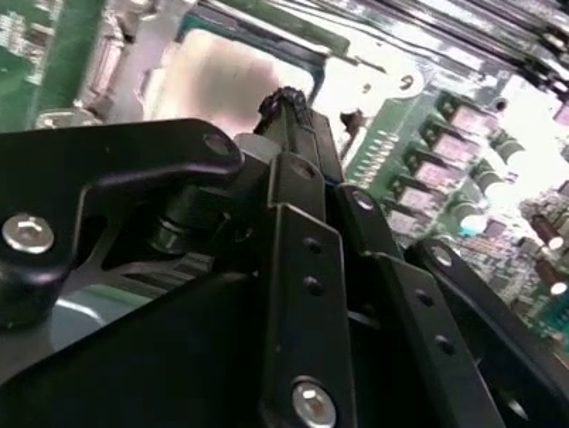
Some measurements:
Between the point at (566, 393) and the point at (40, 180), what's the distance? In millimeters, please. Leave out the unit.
92
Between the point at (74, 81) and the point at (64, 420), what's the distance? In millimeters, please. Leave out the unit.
127
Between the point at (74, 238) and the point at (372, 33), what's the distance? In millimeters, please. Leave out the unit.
113
